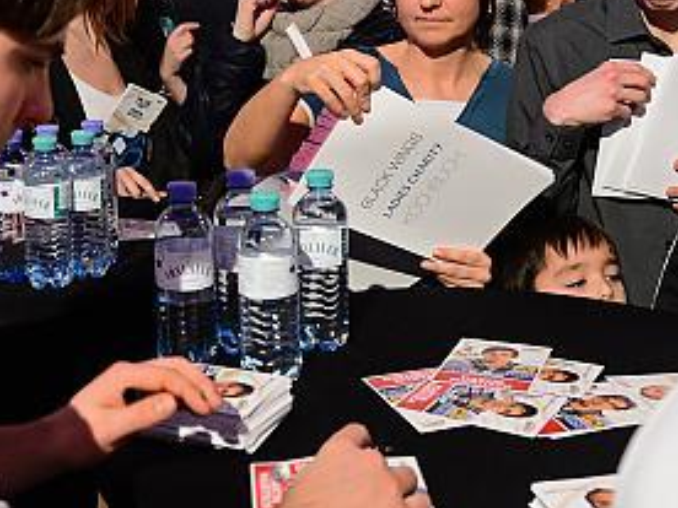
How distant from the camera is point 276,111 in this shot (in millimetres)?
2224

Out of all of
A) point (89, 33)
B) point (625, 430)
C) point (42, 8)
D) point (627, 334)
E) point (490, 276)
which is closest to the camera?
point (42, 8)

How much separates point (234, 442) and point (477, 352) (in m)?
0.49

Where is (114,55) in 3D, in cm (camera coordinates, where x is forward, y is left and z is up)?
(346, 78, 69)

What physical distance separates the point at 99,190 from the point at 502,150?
923 mm

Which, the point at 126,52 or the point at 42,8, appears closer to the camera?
the point at 42,8

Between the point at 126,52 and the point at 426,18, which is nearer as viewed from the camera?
the point at 426,18

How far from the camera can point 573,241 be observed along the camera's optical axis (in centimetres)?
223

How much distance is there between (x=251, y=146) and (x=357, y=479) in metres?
1.24

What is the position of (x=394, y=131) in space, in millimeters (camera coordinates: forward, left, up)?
(1970, -103, 234)

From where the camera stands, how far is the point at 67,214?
7.38 ft

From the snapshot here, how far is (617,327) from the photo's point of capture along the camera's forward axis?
6.03 ft

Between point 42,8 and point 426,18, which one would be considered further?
point 426,18

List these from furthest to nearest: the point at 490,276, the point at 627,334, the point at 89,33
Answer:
the point at 89,33 → the point at 490,276 → the point at 627,334

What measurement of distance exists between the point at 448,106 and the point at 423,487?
0.95 metres

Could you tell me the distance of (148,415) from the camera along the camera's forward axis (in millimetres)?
1349

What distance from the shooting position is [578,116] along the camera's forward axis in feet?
6.94

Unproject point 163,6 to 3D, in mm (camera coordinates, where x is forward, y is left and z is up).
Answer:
(4141, 722, 1024)

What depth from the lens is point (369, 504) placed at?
116 cm

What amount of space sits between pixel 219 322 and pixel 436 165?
1.66 ft

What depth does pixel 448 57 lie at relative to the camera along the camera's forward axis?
93.4 inches

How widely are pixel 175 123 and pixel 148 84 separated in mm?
821

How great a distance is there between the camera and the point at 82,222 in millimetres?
2351
